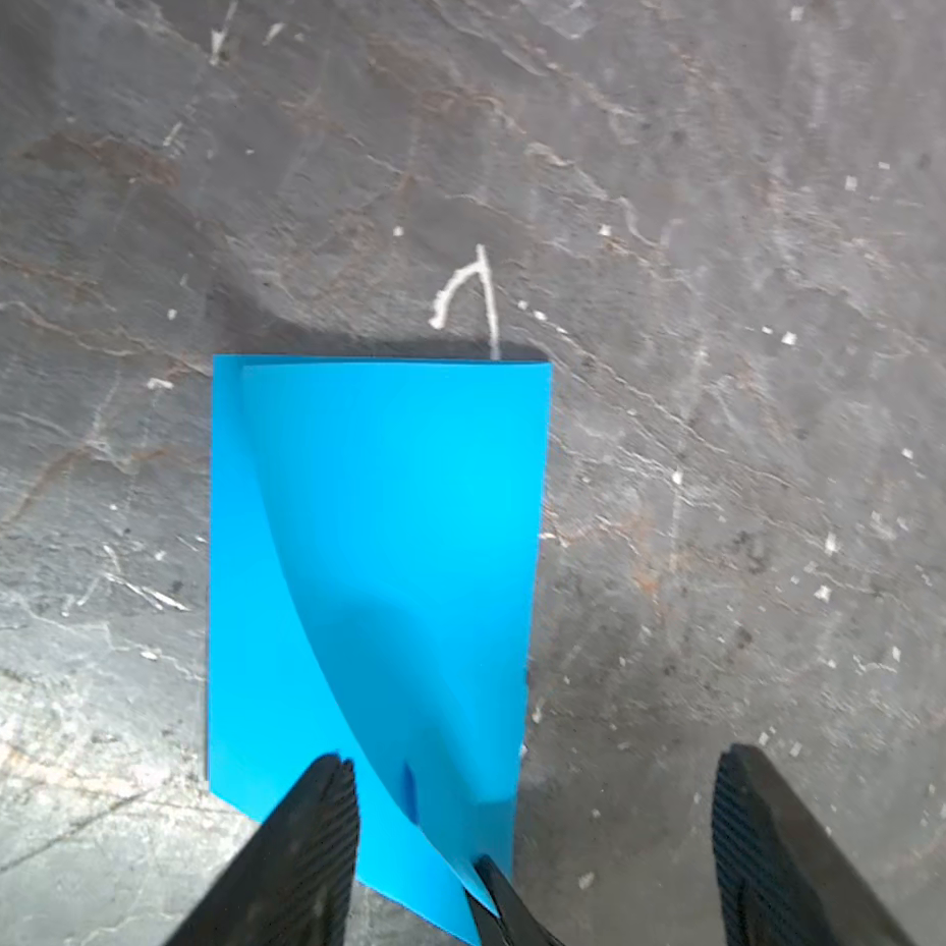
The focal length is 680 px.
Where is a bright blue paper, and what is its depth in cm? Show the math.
Location: (372, 461)
Endpoints: (358, 873), (382, 360)
Apparent span = sqrt((382 - 358)^2 + (873 - 360)^2) = 514 px
Physical span ≈ 14.3 cm
Depth = focal length * physical span / apparent span = 680 * 14.3 / 514 = 18.9 cm
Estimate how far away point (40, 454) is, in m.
0.138
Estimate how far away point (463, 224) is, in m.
0.186
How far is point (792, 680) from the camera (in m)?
0.340
